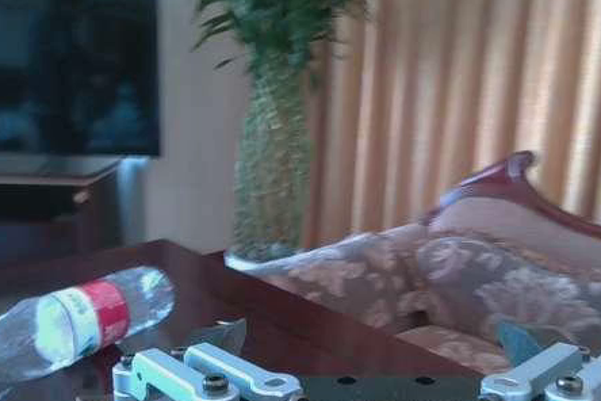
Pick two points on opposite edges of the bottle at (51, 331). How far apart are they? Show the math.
Physical size ~ 6.6 cm
Edges: (38, 295), (65, 367)
Size in the image = sqrt((65 - 38)**2 + (367 - 295)**2) = 77 px
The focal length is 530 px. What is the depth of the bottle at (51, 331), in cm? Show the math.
Distance = focal length * physical size / size in the image = 530 * 6.6 / 77 = 45.4 cm
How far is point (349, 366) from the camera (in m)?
0.490
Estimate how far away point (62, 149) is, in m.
2.322
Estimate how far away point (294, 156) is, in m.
2.160
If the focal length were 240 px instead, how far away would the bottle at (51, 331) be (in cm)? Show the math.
Distance = focal length * physical size / size in the image = 240 * 6.6 / 77 = 20.6 cm
